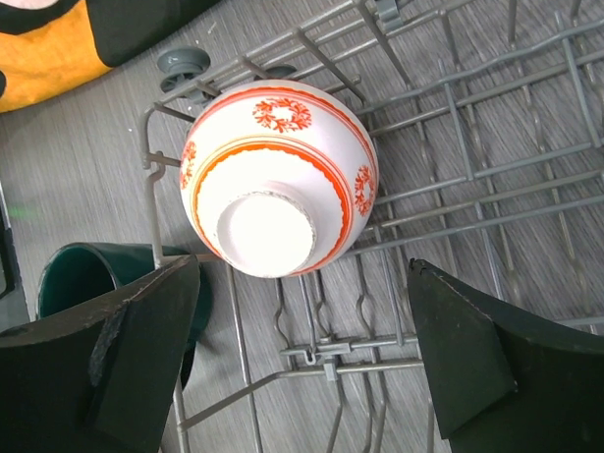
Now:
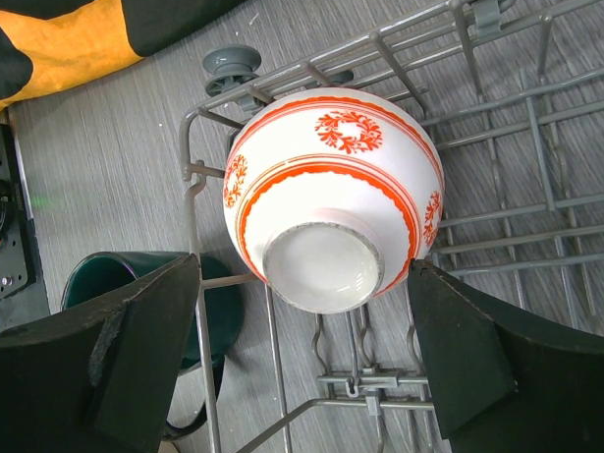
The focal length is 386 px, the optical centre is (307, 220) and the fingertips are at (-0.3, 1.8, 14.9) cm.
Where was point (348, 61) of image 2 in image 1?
[280, 55]
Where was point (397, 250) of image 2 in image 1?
[331, 216]
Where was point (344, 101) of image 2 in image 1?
[279, 90]
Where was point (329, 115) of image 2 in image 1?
[265, 101]
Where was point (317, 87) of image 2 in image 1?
[257, 80]
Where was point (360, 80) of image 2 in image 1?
[297, 73]
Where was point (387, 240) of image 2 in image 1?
[320, 207]
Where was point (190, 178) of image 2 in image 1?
[149, 166]
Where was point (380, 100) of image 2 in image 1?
[311, 88]
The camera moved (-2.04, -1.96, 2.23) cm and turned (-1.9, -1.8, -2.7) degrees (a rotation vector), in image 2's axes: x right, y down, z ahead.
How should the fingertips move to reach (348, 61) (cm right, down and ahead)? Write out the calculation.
Match in image 1: (280, 55)
Lens distortion: small
Without the rotation = (280, 55) rotated by (1.9, 1.8, 2.7) degrees = (300, 39)
Disparity in x = 300 − 348 = -48 px
Pixels from centre = 300 − 307 = -7 px
Depth = (focal length × move right − pixels from centre × move ahead) / disparity = (386 × (-2.04) − (-7) × 2.23) / (-48) = (-787.44 − (-15.61)) / (-48) = -771.83 / (-48) = 16.1 cm
Right of the camera = (x − centre x) × depth / focal length = (348 − 307) × 16.1 / 386 = 1.7 cm
Down from the camera = (y − centre y) × depth / focal length = (61 − 220) × 16.1 / 386 = -6.6 cm
Offset = (right, down, depth) − fingertips = (1.7, -6.6, 16.1) − (-0.3, 1.8, 14.9) = (2.0, -8.4, 1.2) cm
Would closing now pinch that exact spot? no
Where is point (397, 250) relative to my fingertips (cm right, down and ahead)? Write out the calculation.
Match in image 1: (331, 216)
Lens distortion: small
Without the rotation = (331, 216) rotated by (1.9, 1.8, 2.7) degrees = (344, 205)
Disparity in x = 344 − 397 = -53 px
Pixels from centre = 344 − 307 = 37 px
Depth = (focal length × move right − pixels from centre × move ahead) / disparity = (386 × (-2.04) − 37 × 2.23) / (-53) = (-787.44 − 82.51) / (-53) = -869.95 / (-53) = 16.4 cm
Right of the camera = (x − centre x) × depth / focal length = (397 − 307) × 16.4 / 386 = 3.8 cm
Down from the camera = (y − centre y) × depth / focal length = (250 − 220) × 16.4 / 386 = 1.3 cm
Offset = (right, down, depth) − fingertips = (3.8, 1.3, 16.4) − (-0.3, 1.8, 14.9) = (4.1, -0.5, 1.5) cm
Would closing now pinch that exact spot? maybe
